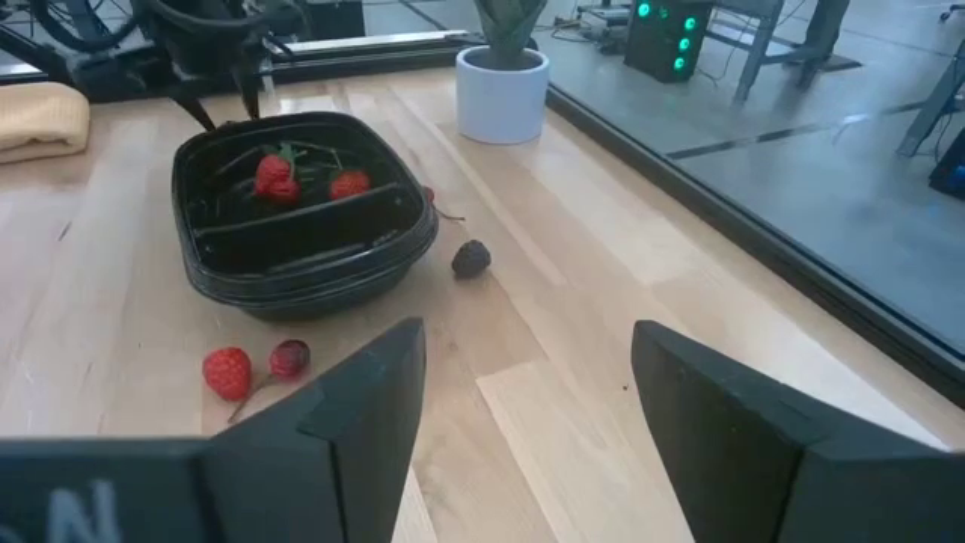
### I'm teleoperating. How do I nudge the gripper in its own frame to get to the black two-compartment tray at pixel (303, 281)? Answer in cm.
The hand-frame displacement from the fingertips to the black two-compartment tray at pixel (303, 281) is 10.8 cm to the left, 4.5 cm down and 15.2 cm forward.

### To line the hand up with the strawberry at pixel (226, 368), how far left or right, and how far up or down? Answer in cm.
14.5 cm to the left and 8.4 cm down, then it's aligned.

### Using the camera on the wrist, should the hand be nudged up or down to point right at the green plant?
Go up.

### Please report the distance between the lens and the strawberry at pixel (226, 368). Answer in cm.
25.7 cm, roughly.

